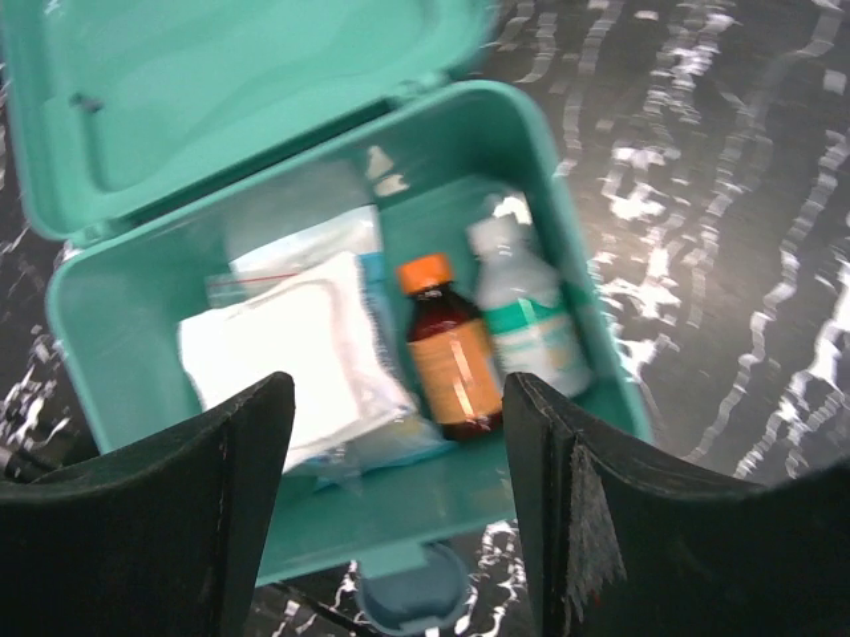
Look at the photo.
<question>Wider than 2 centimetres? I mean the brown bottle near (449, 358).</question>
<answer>yes</answer>
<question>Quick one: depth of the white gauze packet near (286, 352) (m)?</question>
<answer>Estimated at 0.265 metres.</answer>
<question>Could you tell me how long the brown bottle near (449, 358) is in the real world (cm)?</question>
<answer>I'd guess 9.8 centimetres.</answer>
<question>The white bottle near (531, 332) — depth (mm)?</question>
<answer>The depth is 263 millimetres.</answer>
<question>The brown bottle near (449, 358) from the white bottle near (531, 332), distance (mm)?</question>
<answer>Estimated: 44 millimetres.</answer>
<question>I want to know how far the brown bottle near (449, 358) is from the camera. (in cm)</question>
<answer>Somewhere near 27.1 centimetres.</answer>
